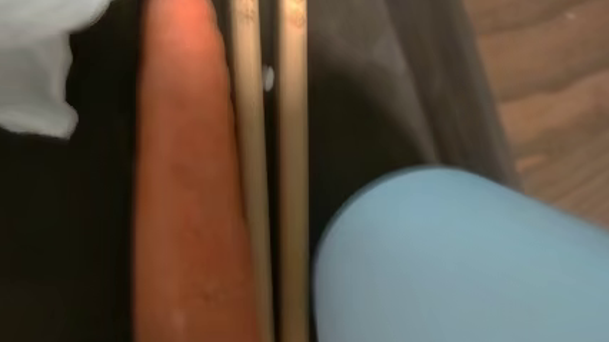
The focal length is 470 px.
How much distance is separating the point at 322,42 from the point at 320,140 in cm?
2.9

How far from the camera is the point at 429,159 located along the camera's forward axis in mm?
148

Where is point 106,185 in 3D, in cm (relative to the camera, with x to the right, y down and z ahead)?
(-4.9, 0.4, 11.1)

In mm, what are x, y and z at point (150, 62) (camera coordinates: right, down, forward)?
(-35, -24, 105)

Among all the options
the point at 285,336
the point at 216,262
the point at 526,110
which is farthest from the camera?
the point at 526,110

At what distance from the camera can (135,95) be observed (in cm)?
11.6

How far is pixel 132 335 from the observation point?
10.9cm

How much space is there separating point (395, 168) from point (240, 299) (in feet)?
0.220

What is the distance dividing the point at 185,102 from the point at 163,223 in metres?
0.027

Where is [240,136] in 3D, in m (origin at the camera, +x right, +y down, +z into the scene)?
(-0.017, -0.009, 0.120)

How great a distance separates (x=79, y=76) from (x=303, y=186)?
6.3 cm

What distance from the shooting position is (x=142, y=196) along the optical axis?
3.92 inches

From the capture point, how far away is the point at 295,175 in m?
0.126

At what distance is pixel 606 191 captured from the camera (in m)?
0.182

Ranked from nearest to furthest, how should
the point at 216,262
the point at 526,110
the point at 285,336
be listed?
1. the point at 216,262
2. the point at 285,336
3. the point at 526,110

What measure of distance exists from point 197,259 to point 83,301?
3.4cm

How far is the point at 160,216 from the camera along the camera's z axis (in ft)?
0.319

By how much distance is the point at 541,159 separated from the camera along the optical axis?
0.561ft

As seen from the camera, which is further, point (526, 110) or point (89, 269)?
point (526, 110)

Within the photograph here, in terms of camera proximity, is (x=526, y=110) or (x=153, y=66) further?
(x=526, y=110)

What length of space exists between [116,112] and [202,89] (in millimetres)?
26

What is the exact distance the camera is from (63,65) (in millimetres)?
100

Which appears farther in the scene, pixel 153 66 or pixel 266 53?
pixel 266 53
